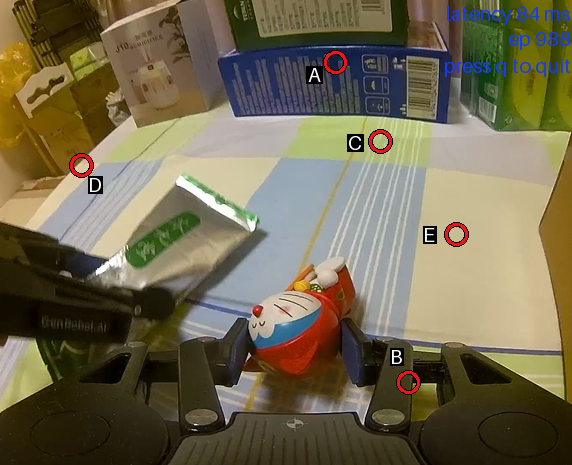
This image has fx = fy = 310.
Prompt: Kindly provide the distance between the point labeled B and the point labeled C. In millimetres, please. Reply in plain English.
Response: I'd say 291 millimeters.

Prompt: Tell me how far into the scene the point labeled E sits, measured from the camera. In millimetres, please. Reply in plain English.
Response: 217 millimeters or so.

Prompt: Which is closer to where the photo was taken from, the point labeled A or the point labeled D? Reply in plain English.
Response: The nearer one is the point labeled A.

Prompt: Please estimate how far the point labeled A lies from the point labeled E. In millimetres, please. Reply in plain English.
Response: Best guess: 231 millimeters.

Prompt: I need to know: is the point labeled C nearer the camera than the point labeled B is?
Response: no

